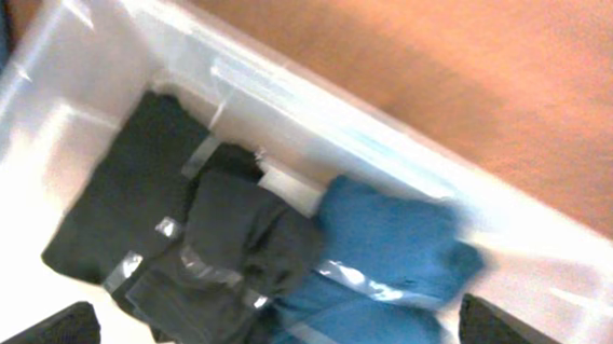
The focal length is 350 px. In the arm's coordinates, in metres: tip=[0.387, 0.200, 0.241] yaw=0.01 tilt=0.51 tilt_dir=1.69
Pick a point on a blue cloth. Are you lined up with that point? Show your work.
Blue cloth: pixel (391, 235)
Spot straight below the gripper: (278, 255)
Gap right in the image ≈ 0.082 m
Gap up in the image ≈ 0.017 m
Image right, in the arm's axes = (cos(yaw), sin(yaw)) = (cos(0.01), sin(0.01)) = (1.000, 0.010)
Image up, in the arm's axes = (-sin(yaw), cos(yaw)) = (-0.010, 1.000)
Move = gap right × image right + gap up × image up = 0.082 × (1.000, 0.010) + 0.017 × (-0.010, 1.000) = (0.082, 0.018) m
Target = tip + move = (0.387, 0.200) + (0.082, 0.018) = (0.469, 0.218) m
Distance to move = √(0.082² + 0.018²) = 0.084 m
Lined up (within 0.02 m)? 0.084 ≥ 0.02, so no
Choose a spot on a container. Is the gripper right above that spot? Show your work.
Container: pixel (106, 50)
Spot straight below the gripper: (278, 255)
Gap right in the image ≈ -0.141 m
Gap up in the image ≈ 0.164 m
Image right, in the arm's axes = (cos(yaw), sin(yaw)) = (cos(0.01), sin(0.01)) = (1.000, 0.010)
Image up, in the arm's axes = (-sin(yaw), cos(yaw)) = (-0.010, 1.000)
Move = gap right × image right + gap up × image up = -0.141 × (1.000, 0.010) + 0.164 × (-0.010, 1.000) = (-0.143, 0.163) m
Target = tip + move = (0.387, 0.200) + (-0.143, 0.163) = (0.244, 0.363) m
Distance to move = √((-0.143)² + 0.163²) = 0.217 m
Lined up (within 0.02 m)? 0.217 ≥ 0.02, so no
